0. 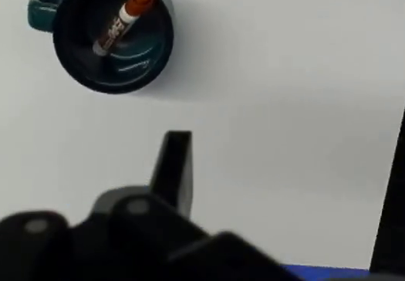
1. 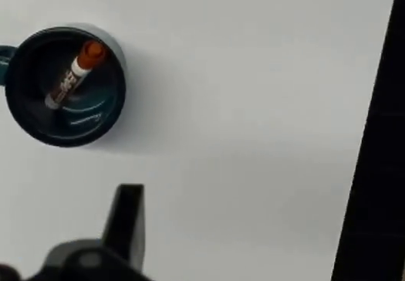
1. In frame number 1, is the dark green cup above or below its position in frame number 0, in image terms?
below
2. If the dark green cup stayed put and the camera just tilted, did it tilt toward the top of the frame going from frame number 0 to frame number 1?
yes
